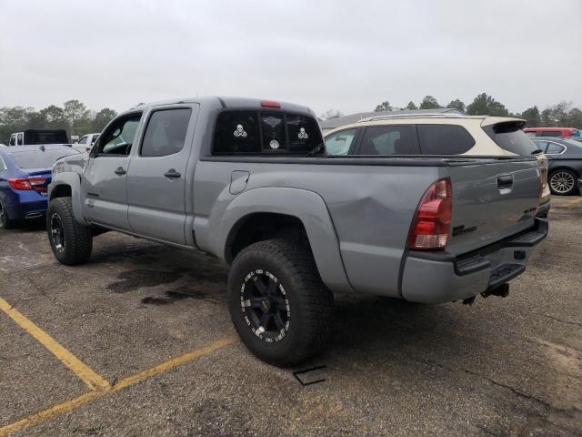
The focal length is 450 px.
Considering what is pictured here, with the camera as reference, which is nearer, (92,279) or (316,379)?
(316,379)

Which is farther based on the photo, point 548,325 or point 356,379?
point 548,325

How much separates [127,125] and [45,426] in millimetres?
3070

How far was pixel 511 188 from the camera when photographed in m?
2.94

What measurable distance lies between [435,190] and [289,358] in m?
1.41

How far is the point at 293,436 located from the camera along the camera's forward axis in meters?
2.35

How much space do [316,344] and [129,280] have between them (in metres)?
2.83

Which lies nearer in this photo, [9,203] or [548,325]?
[548,325]

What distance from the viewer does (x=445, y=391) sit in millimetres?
2746

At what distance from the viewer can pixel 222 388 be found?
2.79 metres

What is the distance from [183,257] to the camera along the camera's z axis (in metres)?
5.96

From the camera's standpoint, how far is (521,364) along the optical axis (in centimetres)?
307

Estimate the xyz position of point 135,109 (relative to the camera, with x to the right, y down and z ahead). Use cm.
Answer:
(-157, -110, 455)

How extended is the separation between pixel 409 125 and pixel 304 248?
3.66 meters

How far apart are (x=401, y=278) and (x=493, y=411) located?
95 cm

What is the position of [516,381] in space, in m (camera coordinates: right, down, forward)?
(1.42, 1.03, 2.85)

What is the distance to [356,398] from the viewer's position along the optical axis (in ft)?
8.78

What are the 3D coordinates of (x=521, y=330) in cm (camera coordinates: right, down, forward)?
(186, 90, 363)

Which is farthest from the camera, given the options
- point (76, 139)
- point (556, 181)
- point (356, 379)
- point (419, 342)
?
point (76, 139)

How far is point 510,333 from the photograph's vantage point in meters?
3.56

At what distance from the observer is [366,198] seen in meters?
2.49

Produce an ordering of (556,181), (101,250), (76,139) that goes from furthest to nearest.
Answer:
(76,139)
(556,181)
(101,250)

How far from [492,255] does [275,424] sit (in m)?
1.67
